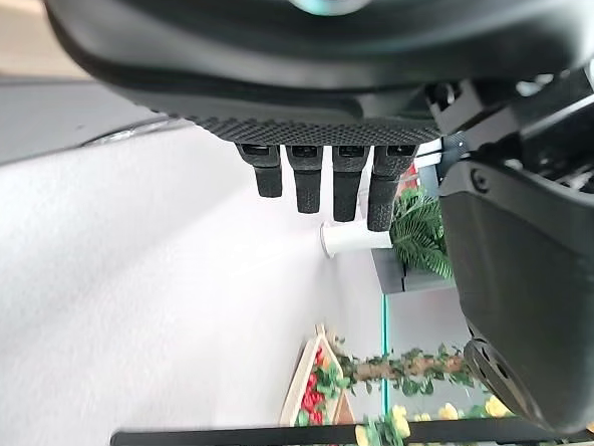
Question: Does the gap between the lens and pixel (17, 246) exceed 22 centimeters?
Options: Yes | No
Answer: Yes

Question: Checking: how far is pixel (474, 217) from my camera right now?
Options: 12.2 centimeters | 6.0 centimeters
Answer: 6.0 centimeters

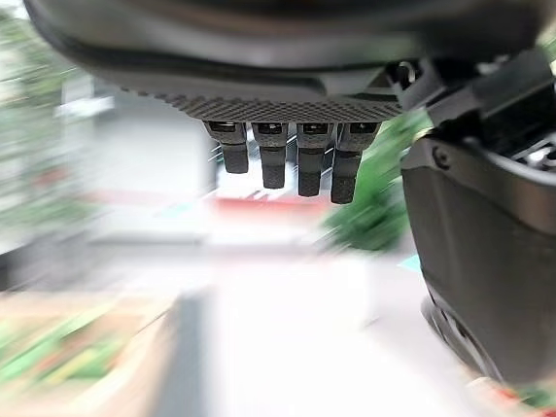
Question: Does the gap between the lens and pixel (280, 150) exceed 30 centimeters?
Options: No | Yes
Answer: No

Question: Checking: how far is pixel (383, 116) from my camera right now?
Options: 4.6 centimeters | 6.9 centimeters
Answer: 6.9 centimeters

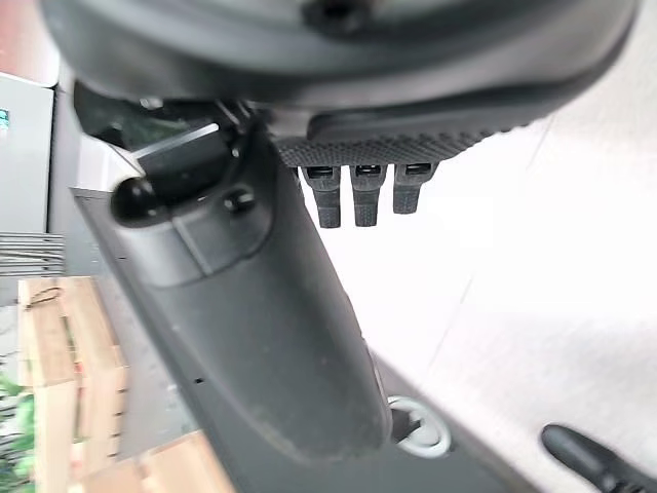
Question: Does the gap between the lens and pixel (433, 258) exceed 100 centimeters?
Options: No | Yes
Answer: No

Question: Checking: how far is pixel (285, 335) from my camera right now?
Options: 23.4 centimeters | 9.7 centimeters | 6.3 centimeters | 15.1 centimeters
Answer: 6.3 centimeters

